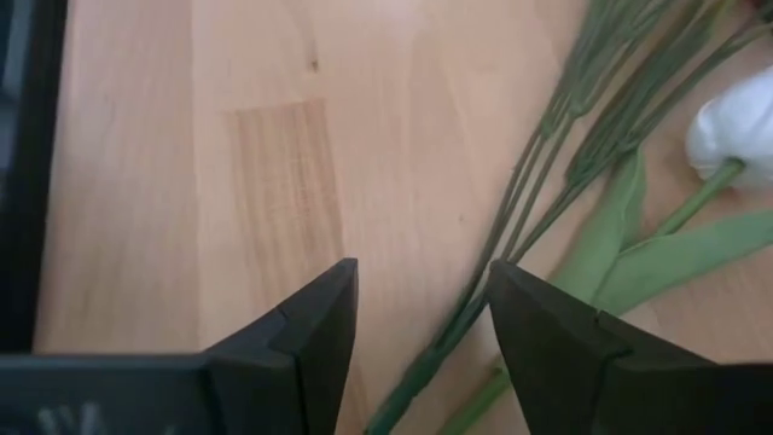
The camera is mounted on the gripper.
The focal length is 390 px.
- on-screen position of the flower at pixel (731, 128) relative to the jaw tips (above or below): Above.
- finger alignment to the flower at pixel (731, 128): 10 centimeters to the right, 4 centimeters up.
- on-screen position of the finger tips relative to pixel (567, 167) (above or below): Below.
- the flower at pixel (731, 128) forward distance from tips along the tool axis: 3 centimeters.
